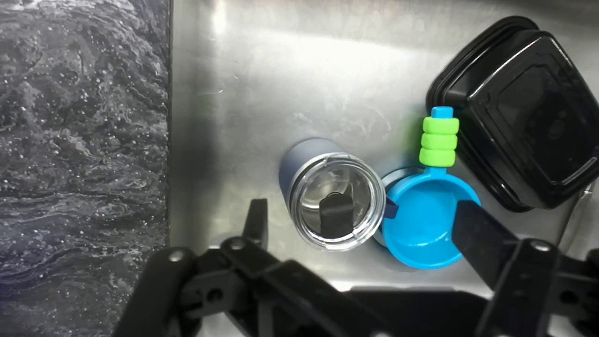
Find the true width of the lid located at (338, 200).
3.5 inches
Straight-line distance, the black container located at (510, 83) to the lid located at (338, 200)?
8.8 inches
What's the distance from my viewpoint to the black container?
14.2 inches
